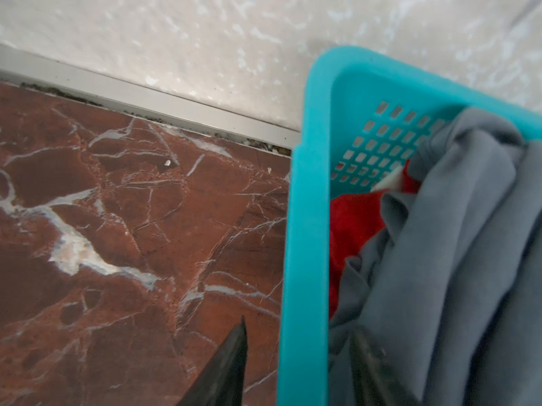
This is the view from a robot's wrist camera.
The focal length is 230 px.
I need to center on the grey cloth located at 485,288. Shift left or right?
Answer:
Right
I need to center on the teal basket located at 377,103. Shift left or right?
Answer:
Right
Tell me how much farther the gripper must advance to line up with the teal basket located at 377,103. No need to be exact.
Answer:
Approx. 9 cm
depth from camera for the grey cloth located at 485,288
No need to be exact.
Answer:
Approx. 9 cm
Does the robot need to move its hand up or down, as its camera sees things, to point at the grey cloth located at 485,288?
Answer:
Up
